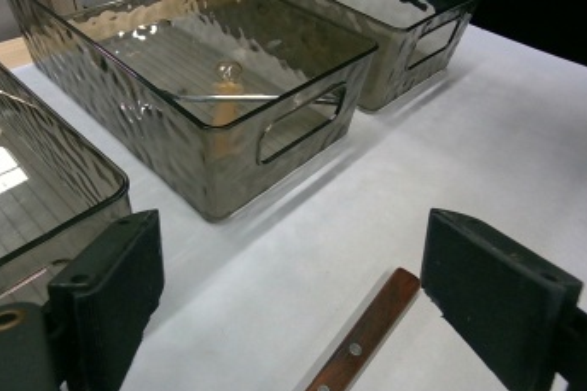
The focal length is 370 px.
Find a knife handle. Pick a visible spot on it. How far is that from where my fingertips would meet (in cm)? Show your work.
Where the fingertips would meet: at (297, 226), depth ≈ 11.2 cm
Knife handle: at (348, 361), depth ≈ 17.8 cm
Forward = object depth - fingertip depth = 17.8 - 11.2 = 6.6 cm
Right of the fingertips ≈ 3.1 cm
Down from the fingertips ≈ 6.9 cm
Straight-line distance = sqrt(forward^2 + right^2 + down^2) = sqrt(6.6^2 + 3.1^2 + 6.9^2) = 10.0 cm
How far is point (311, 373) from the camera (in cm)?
18.2
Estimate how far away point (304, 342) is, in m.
0.191
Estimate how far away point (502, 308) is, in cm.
7.3
